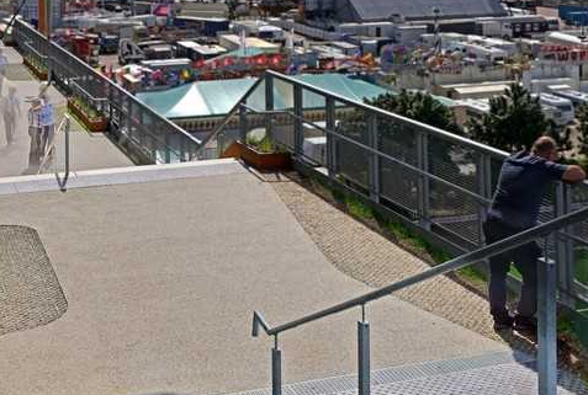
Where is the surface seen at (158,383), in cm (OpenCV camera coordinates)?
(-72, 99, 637)

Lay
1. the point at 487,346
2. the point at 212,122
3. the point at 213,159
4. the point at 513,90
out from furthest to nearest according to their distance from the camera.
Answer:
1. the point at 513,90
2. the point at 212,122
3. the point at 213,159
4. the point at 487,346

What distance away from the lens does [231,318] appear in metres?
7.43

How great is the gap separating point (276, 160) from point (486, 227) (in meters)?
4.76

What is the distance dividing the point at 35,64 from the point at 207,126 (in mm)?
4454

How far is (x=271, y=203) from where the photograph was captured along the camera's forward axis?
33.3ft

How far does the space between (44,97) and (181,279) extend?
11313mm

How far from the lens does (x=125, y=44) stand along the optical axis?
68.8 meters

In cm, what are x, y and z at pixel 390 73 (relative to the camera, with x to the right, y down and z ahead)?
(449, -581, 5590)

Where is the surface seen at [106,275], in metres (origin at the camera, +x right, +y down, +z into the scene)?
(-1.30, 0.54, 8.28)

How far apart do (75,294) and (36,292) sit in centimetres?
27

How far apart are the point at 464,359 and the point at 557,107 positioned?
124 ft

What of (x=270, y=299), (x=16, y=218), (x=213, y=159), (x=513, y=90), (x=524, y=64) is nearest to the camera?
(x=270, y=299)

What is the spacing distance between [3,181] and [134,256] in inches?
102

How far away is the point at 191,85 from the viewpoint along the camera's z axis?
34.3 metres

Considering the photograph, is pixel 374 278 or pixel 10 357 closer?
pixel 10 357

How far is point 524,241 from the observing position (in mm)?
3453

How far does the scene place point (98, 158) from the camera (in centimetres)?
1707

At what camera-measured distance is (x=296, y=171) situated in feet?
36.7

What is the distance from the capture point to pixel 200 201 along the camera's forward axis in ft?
33.6

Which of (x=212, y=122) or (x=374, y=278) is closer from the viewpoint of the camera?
(x=374, y=278)

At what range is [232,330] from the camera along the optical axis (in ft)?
23.7
